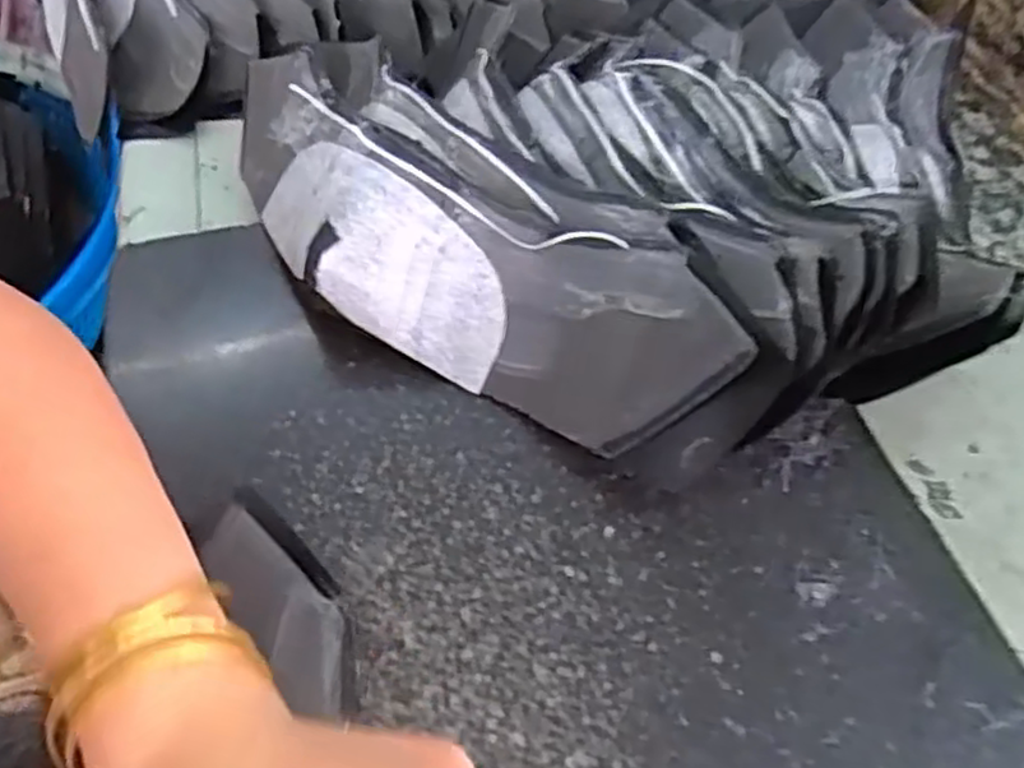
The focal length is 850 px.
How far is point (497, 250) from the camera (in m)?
0.339
